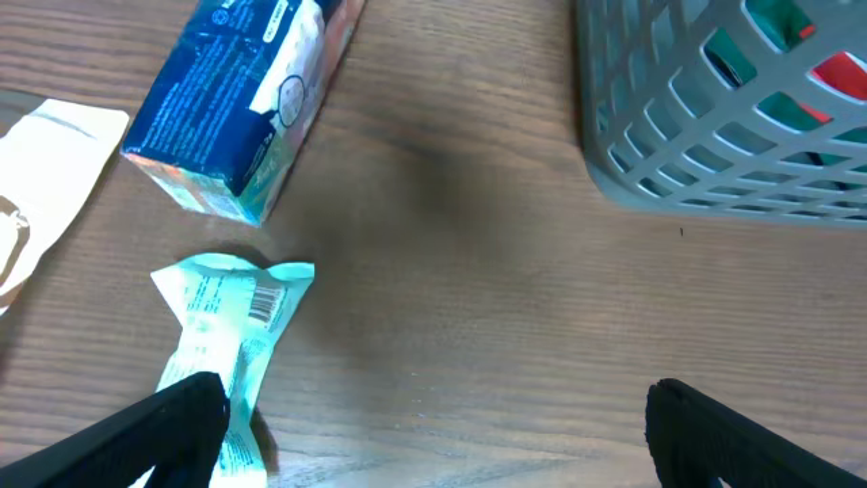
Input: Locate a pale teal sachet and estimate the distance from the camera (inches).
Output: x=232, y=319, 8 inches
